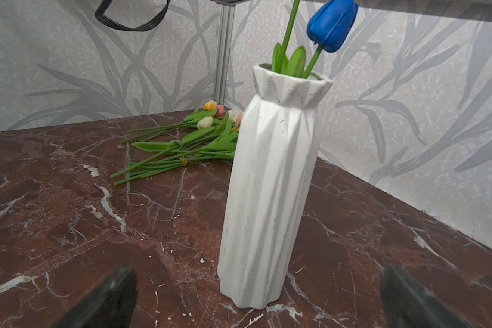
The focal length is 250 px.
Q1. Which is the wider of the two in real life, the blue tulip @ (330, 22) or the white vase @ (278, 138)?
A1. the white vase

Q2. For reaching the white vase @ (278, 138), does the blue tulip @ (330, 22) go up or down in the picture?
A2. down

